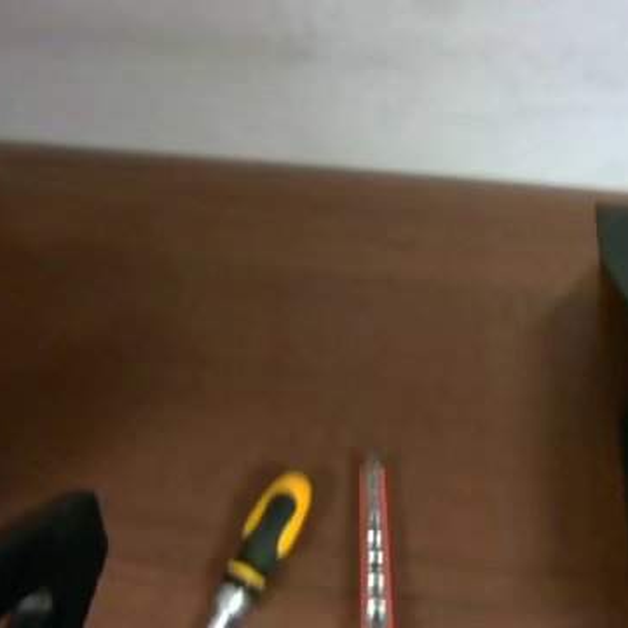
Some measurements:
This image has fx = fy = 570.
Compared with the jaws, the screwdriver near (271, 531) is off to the left.
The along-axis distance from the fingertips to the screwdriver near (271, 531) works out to 6.7 inches.
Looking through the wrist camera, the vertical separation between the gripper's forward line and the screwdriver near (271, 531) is 7.3 inches down.
